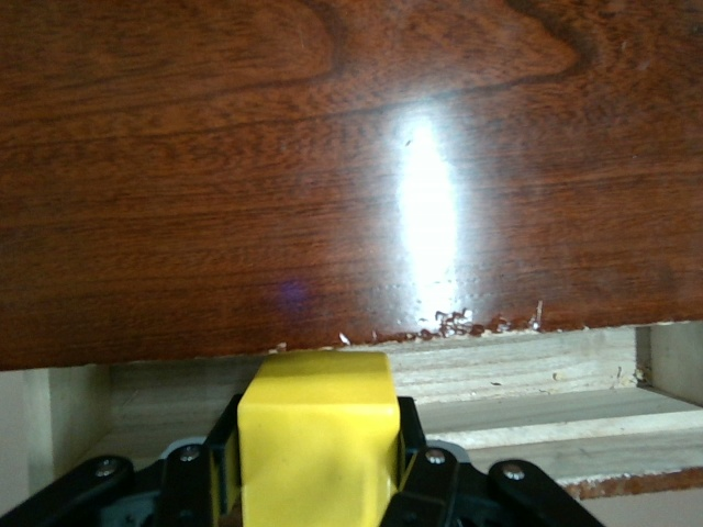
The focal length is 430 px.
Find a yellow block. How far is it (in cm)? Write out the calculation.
Position in the image: (319, 412)
Edges: (241, 439), (397, 439)
Span in pixels = 397 - 241 = 156 px
True span: about 4.8 cm
Distance from the camera = focal length * true span / span in pixels = 430 * 4.8 / 156 = 13.2 cm
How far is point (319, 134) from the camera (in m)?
0.14
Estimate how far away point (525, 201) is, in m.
0.15
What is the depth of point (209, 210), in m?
0.14
